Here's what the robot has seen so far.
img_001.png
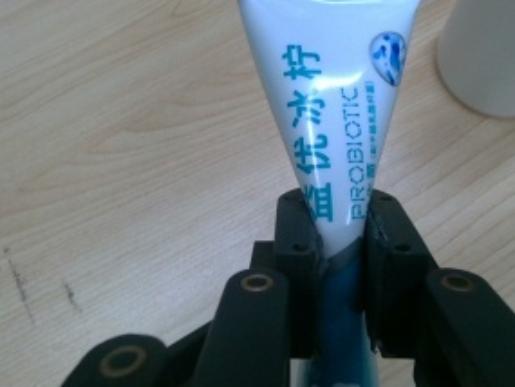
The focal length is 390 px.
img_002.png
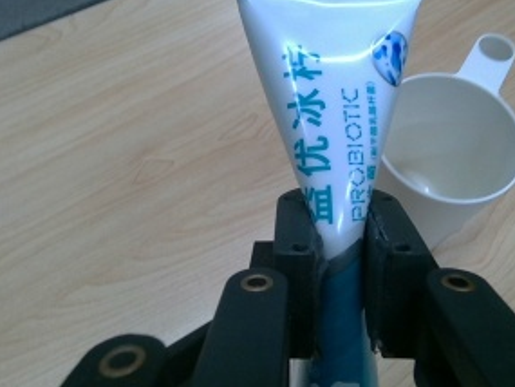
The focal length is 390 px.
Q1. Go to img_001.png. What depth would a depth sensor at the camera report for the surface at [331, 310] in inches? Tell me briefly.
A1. 3.5 inches, roughly.

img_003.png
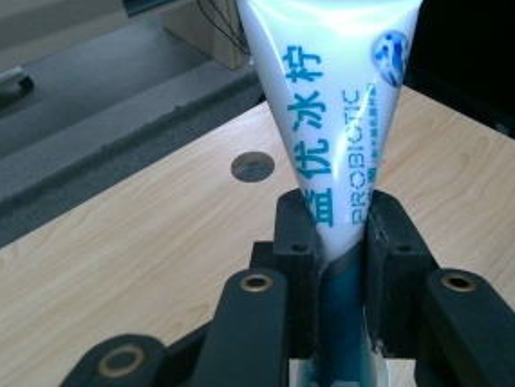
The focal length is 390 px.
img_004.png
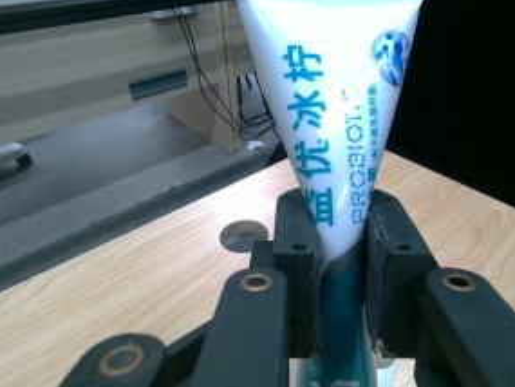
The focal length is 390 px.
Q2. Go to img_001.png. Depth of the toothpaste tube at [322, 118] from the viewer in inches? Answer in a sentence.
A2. It's roughly 3.2 inches from the lens.

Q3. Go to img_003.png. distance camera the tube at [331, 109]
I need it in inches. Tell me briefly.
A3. Around 3.1 inches.

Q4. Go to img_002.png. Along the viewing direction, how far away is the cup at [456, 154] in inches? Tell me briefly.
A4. Estimated at 8.7 inches.

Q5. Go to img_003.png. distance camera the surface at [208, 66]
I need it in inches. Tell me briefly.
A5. Close to 69.5 inches.

